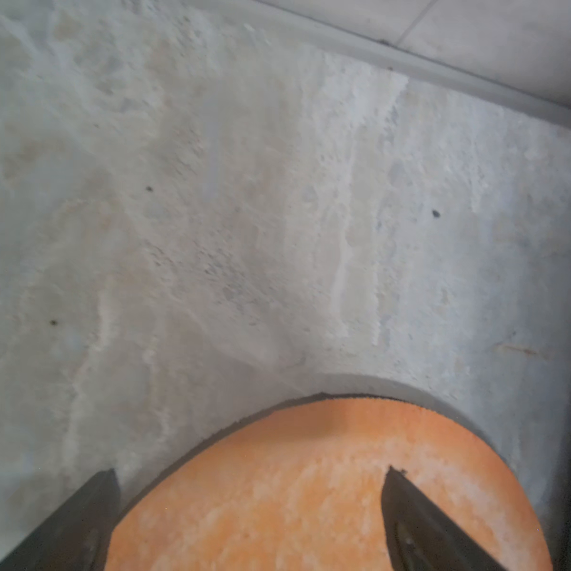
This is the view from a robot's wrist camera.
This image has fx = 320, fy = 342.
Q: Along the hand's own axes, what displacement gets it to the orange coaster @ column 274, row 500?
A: 0.006 meters to the right, then 0.016 meters down, then 0.002 meters forward
